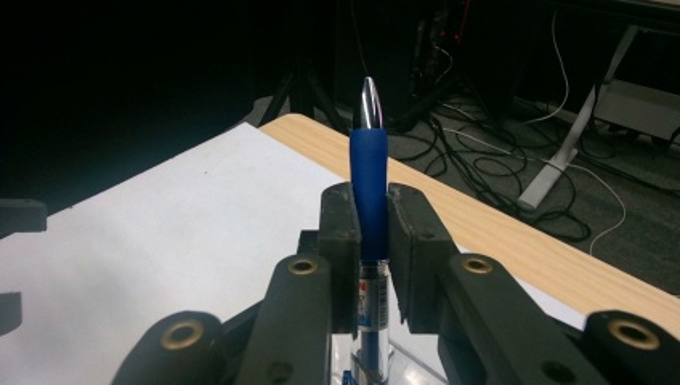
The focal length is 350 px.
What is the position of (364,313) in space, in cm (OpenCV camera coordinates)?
(0.7, 3.5, 10.0)

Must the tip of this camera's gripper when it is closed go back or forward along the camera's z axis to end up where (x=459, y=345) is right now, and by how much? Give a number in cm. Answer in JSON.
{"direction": "back", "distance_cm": 4.5}

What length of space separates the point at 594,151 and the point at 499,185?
0.588m

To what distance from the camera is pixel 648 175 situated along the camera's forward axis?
4.894 ft

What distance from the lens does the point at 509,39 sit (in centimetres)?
142.4

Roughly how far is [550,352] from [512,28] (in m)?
1.664

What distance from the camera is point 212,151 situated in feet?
1.568

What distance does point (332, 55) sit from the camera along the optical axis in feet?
5.242

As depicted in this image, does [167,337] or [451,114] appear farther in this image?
[451,114]

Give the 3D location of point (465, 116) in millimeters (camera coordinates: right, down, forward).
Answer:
(664, -397, 1827)

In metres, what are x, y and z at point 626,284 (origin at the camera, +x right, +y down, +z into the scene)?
(0.287, 0.093, 0.346)

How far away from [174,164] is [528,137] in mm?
1686

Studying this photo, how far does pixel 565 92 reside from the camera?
166.2 cm

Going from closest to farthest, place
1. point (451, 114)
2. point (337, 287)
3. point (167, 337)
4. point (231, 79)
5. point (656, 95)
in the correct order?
point (167, 337)
point (337, 287)
point (231, 79)
point (656, 95)
point (451, 114)

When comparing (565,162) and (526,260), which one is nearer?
(526,260)

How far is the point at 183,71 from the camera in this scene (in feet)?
1.952

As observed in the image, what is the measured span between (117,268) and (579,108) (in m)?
1.951

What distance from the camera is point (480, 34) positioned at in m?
1.655

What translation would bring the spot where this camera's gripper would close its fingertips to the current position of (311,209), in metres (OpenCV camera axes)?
(-0.040, 0.013, 0.284)

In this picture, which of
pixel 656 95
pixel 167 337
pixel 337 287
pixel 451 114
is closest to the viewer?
pixel 167 337

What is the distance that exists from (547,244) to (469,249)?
0.091 m

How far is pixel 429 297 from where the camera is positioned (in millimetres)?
77

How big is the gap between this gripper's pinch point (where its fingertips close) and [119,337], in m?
0.282

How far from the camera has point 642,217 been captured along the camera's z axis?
1309 millimetres

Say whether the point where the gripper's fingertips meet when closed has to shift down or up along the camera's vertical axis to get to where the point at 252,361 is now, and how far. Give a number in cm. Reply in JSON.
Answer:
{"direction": "down", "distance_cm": 1.7}

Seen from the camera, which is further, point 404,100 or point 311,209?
point 404,100

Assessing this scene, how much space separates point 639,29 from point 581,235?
704 millimetres
